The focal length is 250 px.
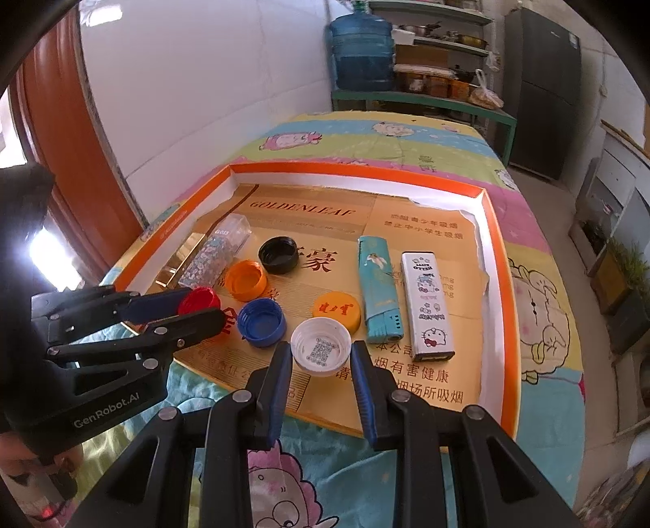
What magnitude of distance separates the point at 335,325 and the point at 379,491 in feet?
0.313

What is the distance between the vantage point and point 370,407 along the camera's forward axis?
0.252 feet

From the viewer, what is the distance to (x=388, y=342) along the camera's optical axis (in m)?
0.147

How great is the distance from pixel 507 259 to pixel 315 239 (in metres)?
0.153

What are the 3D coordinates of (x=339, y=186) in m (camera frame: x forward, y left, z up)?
(0.259, -0.018, 0.107)

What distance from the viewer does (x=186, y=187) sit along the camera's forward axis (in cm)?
34.2

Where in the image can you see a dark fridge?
(540, 89)

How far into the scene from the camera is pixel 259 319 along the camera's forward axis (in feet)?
0.524

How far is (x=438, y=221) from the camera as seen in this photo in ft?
0.699

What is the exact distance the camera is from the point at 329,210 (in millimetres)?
239

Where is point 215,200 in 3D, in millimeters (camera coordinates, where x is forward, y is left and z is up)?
(270, 129, 101)

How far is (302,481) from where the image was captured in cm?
10.0

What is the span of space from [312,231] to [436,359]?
5.71 inches

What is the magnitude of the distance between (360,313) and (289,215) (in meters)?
0.133

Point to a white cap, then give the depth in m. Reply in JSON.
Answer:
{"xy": [321, 351], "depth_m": 0.127}

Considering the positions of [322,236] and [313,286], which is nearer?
[313,286]

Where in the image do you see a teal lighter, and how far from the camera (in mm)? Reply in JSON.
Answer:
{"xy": [378, 284], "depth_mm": 159}

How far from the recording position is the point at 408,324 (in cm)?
15.2

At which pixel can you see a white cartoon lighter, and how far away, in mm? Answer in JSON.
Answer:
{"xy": [427, 301], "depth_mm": 147}

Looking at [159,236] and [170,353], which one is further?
[159,236]

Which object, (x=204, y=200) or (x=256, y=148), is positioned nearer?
(x=204, y=200)
